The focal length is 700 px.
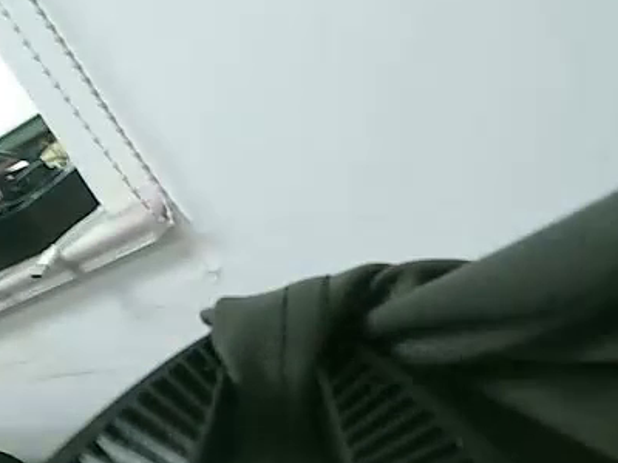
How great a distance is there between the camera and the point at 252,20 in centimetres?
52.0

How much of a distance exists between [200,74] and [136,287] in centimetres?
22.5

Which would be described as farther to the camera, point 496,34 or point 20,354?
point 20,354

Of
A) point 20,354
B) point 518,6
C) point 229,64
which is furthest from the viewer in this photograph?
point 20,354

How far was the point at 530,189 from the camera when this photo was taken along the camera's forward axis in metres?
0.540

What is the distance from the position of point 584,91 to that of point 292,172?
0.230 metres

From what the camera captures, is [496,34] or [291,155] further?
[291,155]

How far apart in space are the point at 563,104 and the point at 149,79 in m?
0.318

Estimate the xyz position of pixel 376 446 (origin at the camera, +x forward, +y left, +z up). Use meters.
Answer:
(0.098, -0.009, -0.030)

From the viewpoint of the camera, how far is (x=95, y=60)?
1.828 feet

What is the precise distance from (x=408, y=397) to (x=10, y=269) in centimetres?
64.3

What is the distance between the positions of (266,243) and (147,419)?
0.512 metres

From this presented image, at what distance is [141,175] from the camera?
1.953 ft

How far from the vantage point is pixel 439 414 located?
10.1 cm

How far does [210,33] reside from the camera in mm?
530

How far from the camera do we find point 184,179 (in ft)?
1.958

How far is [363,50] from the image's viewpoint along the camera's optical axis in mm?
515

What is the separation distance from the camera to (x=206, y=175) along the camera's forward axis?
590 mm

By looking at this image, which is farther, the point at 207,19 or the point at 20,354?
the point at 20,354

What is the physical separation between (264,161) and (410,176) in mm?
120

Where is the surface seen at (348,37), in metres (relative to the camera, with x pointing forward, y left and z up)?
(0.512, -0.029, 0.143)

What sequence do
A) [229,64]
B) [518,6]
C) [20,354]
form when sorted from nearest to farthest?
[518,6] < [229,64] < [20,354]

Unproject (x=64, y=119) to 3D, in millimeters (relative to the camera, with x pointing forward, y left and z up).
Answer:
(576, 202, 93)
